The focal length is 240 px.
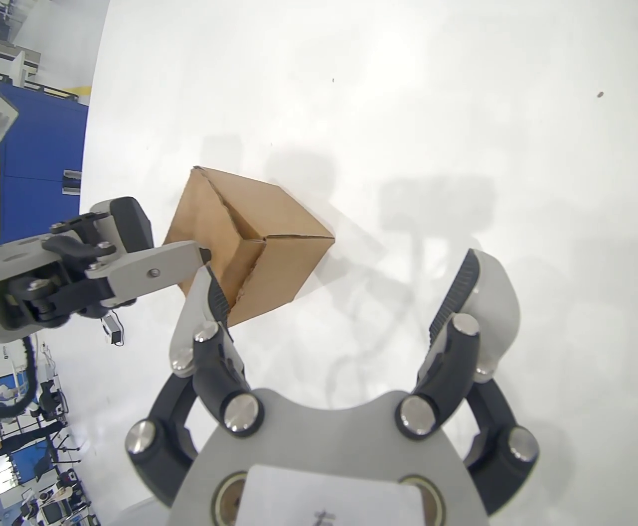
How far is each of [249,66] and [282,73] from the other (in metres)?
0.048

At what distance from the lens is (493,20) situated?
139 millimetres

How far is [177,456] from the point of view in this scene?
0.060 m

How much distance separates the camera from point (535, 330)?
0.139m

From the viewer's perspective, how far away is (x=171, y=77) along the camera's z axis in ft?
0.980

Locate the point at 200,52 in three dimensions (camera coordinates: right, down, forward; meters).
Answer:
(-0.156, -0.239, 0.269)

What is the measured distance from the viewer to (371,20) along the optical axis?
0.174 meters

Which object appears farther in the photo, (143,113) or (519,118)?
(143,113)

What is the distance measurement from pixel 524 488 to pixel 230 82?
1.399 ft

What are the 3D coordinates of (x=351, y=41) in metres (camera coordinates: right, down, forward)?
(0.017, -0.165, 0.182)

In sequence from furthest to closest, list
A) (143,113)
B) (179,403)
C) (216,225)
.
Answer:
1. (143,113)
2. (216,225)
3. (179,403)

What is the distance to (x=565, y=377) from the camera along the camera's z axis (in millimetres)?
132

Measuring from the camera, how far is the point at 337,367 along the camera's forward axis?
0.202 meters

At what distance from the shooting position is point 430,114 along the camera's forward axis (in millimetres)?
160

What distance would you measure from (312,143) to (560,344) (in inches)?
8.65

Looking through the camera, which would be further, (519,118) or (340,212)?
(340,212)

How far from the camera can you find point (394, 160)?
0.173 metres

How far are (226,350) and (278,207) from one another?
11.5 cm

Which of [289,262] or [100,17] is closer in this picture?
[289,262]

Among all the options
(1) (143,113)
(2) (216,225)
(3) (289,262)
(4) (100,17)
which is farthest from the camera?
(4) (100,17)

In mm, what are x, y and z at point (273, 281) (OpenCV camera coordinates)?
(-38, 22, 170)

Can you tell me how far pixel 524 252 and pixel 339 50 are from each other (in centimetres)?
20.1

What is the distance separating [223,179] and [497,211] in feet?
0.574
